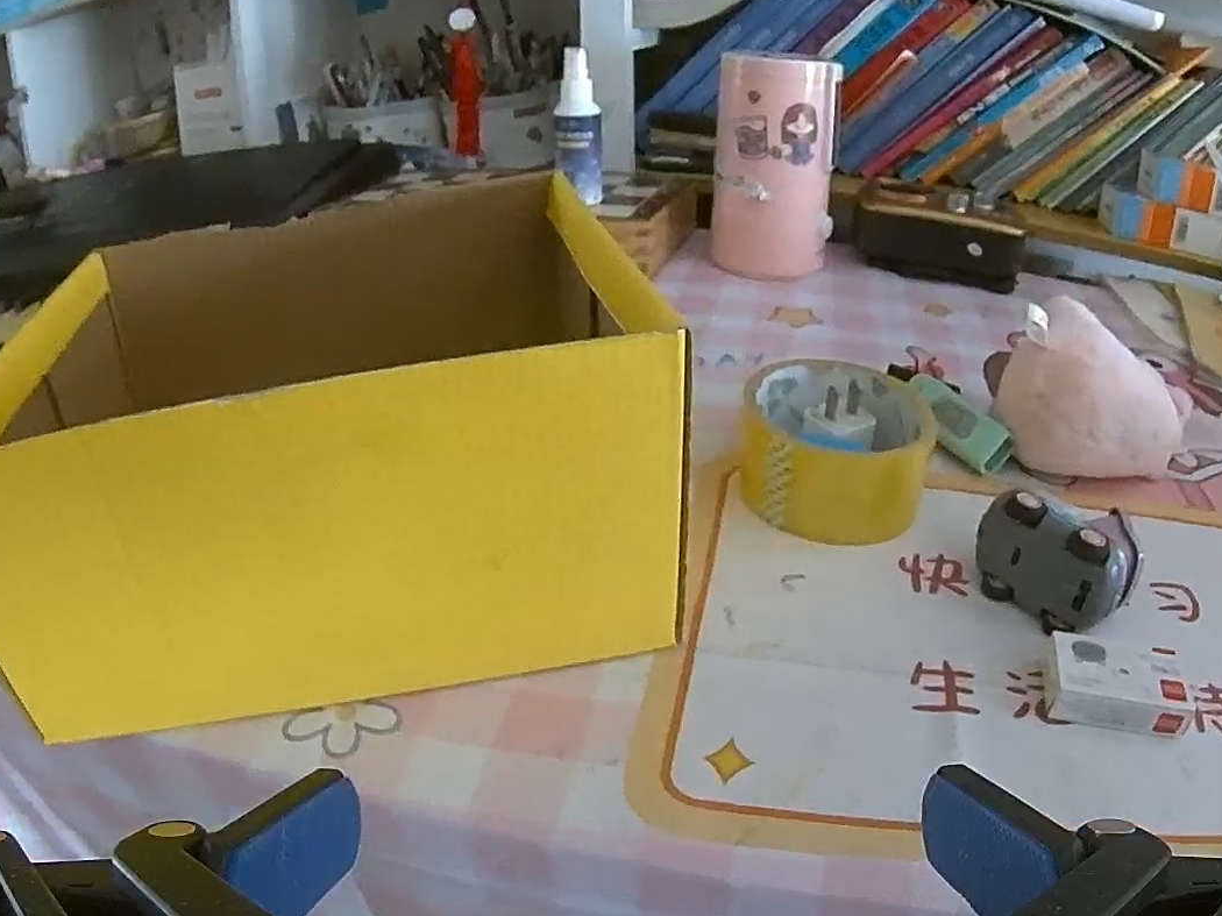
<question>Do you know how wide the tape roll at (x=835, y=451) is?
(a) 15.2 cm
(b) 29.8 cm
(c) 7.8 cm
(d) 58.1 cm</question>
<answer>(c)</answer>
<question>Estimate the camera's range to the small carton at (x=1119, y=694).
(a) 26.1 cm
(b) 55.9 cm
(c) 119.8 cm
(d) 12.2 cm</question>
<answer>(a)</answer>
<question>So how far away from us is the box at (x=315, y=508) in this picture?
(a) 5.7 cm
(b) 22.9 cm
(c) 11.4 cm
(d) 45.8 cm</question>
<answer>(b)</answer>
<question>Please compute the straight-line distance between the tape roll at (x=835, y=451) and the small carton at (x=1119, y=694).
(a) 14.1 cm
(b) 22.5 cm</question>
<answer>(a)</answer>
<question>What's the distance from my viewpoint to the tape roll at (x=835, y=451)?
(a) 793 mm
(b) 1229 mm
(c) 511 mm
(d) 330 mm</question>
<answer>(d)</answer>
